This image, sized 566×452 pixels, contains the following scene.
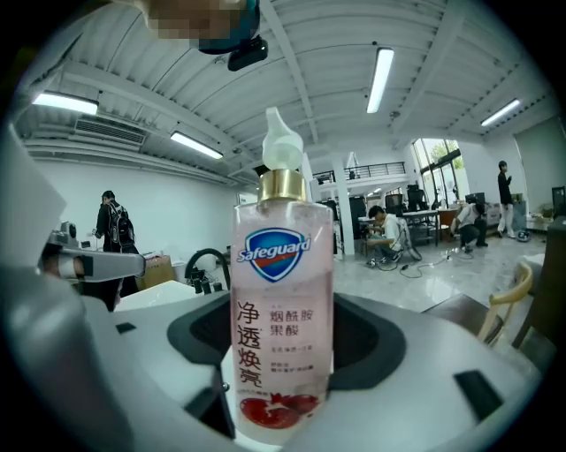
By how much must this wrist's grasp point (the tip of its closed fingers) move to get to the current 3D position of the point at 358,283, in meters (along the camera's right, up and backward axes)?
(0.996, -0.719, -1.456)

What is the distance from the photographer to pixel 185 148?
2300 millimetres

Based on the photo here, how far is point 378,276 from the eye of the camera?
1.597 m

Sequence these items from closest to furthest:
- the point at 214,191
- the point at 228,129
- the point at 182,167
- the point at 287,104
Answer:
the point at 287,104, the point at 228,129, the point at 182,167, the point at 214,191

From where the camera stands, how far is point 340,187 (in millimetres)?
2729

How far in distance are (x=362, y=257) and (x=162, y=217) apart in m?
4.365

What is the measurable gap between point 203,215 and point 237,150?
6.883 ft

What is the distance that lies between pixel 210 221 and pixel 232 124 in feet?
8.785

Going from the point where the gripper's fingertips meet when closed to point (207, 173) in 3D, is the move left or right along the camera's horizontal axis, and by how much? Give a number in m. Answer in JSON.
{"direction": "left", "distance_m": 2.010}

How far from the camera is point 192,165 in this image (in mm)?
3062

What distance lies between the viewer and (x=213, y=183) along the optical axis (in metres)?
3.818

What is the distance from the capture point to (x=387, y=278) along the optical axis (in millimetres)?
1483

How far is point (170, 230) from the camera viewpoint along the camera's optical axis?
8.148 feet

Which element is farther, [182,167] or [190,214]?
[190,214]

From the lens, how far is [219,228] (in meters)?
3.997

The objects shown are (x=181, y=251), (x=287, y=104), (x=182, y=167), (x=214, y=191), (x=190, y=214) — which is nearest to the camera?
(x=287, y=104)

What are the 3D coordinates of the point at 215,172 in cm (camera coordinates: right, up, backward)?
(-210.5, 163.7, -364.0)

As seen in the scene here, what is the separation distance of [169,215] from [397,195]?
211.93 inches

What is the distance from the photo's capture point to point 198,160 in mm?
2902

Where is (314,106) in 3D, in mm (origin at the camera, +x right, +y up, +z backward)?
(519, 2078, -1815)

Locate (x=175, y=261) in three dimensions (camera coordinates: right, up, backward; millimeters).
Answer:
(-2478, -815, -2487)

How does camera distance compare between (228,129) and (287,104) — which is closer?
(287,104)

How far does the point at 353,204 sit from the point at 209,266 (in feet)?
12.198

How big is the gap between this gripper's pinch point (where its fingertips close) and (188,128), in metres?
2.989

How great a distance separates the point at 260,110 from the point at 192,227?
3072 mm

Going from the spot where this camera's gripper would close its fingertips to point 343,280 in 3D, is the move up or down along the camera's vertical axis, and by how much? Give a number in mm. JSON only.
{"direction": "down", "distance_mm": 730}

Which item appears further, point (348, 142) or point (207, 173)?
point (207, 173)
